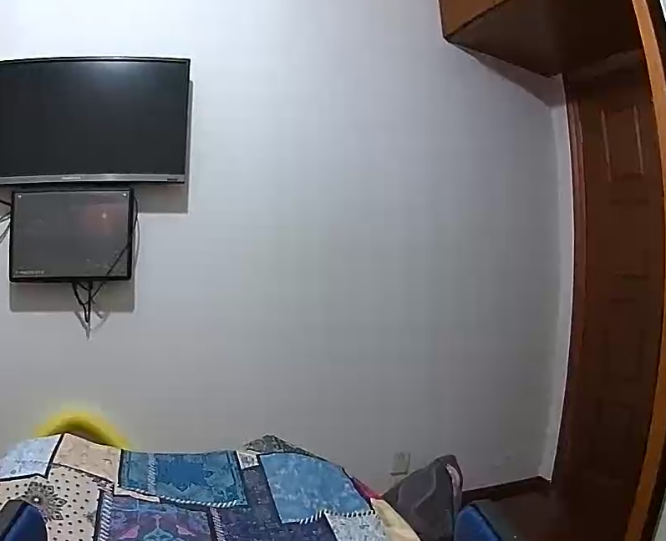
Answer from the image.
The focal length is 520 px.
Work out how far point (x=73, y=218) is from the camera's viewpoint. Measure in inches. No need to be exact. Somewhere near 55 inches.
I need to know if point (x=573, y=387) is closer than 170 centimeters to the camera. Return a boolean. false
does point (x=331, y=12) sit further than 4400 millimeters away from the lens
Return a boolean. false
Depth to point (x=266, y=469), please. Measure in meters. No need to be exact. About 0.97 meters.
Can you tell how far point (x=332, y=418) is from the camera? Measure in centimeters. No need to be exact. It's 180 centimeters away.
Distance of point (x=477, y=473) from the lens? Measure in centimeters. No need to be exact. The depth is 209 centimeters.
